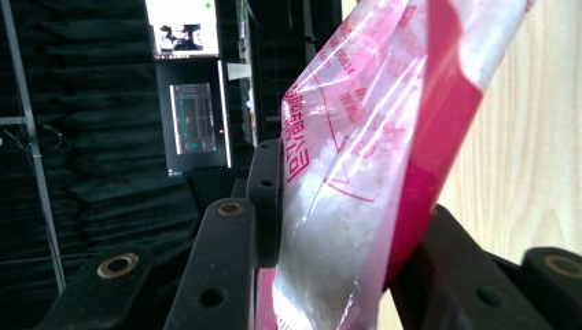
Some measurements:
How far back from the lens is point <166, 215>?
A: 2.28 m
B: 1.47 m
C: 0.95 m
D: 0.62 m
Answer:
A
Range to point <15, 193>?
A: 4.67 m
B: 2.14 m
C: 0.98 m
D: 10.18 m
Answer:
B
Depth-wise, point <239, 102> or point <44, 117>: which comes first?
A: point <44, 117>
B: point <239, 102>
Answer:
B
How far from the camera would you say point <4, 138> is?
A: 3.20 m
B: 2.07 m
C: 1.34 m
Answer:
B
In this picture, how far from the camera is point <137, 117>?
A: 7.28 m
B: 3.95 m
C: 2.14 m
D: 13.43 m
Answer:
C
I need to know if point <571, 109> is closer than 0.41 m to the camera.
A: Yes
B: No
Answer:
A
